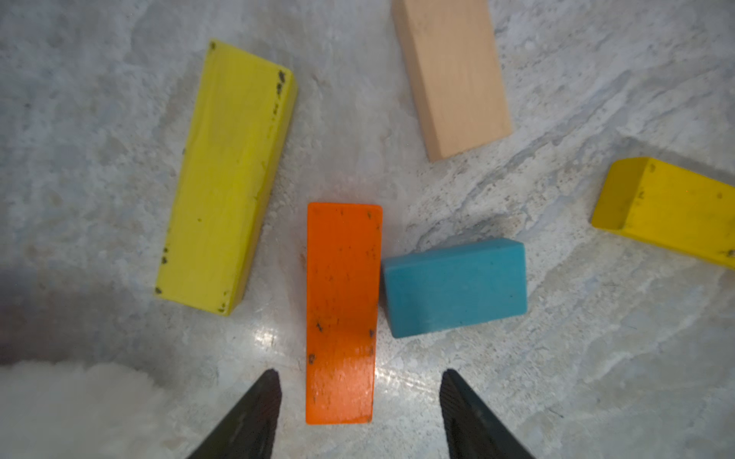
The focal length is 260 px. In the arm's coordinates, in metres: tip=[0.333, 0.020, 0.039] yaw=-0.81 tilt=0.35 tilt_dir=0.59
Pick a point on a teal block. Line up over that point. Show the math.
Teal block: at (455, 288)
Spot straight below the gripper: (361, 359)
Error right in the image ≈ 0.038 m
Error up in the image ≈ 0.027 m
Image right, in the arm's axes = (cos(yaw), sin(yaw)) = (cos(-0.81), sin(-0.81)) = (0.689, -0.724)
Image up, in the arm's axes = (-sin(yaw), cos(yaw)) = (0.724, 0.689)
Move = error right · image right + error up · image up = 0.038 · (0.689, -0.724) + 0.027 · (0.724, 0.689) = (0.046, -0.009) m
Goal = tip + move = (0.333, 0.020) + (0.046, -0.009) = (0.379, 0.011) m
Length of the move = √(0.046² + (-0.009)²) = 0.047 m
Lined up before moving (within 0.02 m)? 0.047 ≥ 0.02, so no
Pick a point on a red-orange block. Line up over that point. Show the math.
Red-orange block: at (342, 309)
Spot straight below the gripper: (361, 359)
Error right in the image ≈ -0.008 m
Error up in the image ≈ 0.020 m
Image right, in the arm's axes = (cos(yaw), sin(yaw)) = (cos(-0.81), sin(-0.81)) = (0.689, -0.724)
Image up, in the arm's axes = (-sin(yaw), cos(yaw)) = (0.724, 0.689)
Move = error right · image right + error up · image up = -0.008 · (0.689, -0.724) + 0.020 · (0.724, 0.689) = (0.009, 0.020) m
Goal = tip + move = (0.333, 0.020) + (0.009, 0.020) = (0.342, 0.040) m
Length of the move = √(0.009² + 0.020²) = 0.022 m
Lined up before moving (within 0.02 m)? 0.022 ≥ 0.02, so no
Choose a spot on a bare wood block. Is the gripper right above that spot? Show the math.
Bare wood block: at (453, 75)
Spot straight below the gripper: (361, 359)
Error right in the image ≈ 0.033 m
Error up in the image ≈ 0.103 m
Image right, in the arm's axes = (cos(yaw), sin(yaw)) = (cos(-0.81), sin(-0.81)) = (0.689, -0.724)
Image up, in the arm's axes = (-sin(yaw), cos(yaw)) = (0.724, 0.689)
Move = error right · image right + error up · image up = 0.033 · (0.689, -0.724) + 0.103 · (0.724, 0.689) = (0.097, 0.047) m
Goal = tip + move = (0.333, 0.020) + (0.097, 0.047) = (0.430, 0.067) m
Length of the move = √(0.097² + 0.047²) = 0.108 m
Lined up (within 0.02 m)? 0.108 ≥ 0.02, so no
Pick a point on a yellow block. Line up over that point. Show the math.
Yellow block: at (226, 179)
Spot straight below the gripper: (361, 359)
Error right in the image ≈ -0.048 m
Error up in the image ≈ 0.068 m
Image right, in the arm's axes = (cos(yaw), sin(yaw)) = (cos(-0.81), sin(-0.81)) = (0.689, -0.724)
Image up, in the arm's axes = (-sin(yaw), cos(yaw)) = (0.724, 0.689)
Move = error right · image right + error up · image up = -0.048 · (0.689, -0.724) + 0.068 · (0.724, 0.689) = (0.016, 0.082) m
Goal = tip + move = (0.333, 0.020) + (0.016, 0.082) = (0.349, 0.102) m
Length of the move = √(0.016² + 0.082²) = 0.084 m
Lined up before moving (within 0.02 m)? 0.084 ≥ 0.02, so no
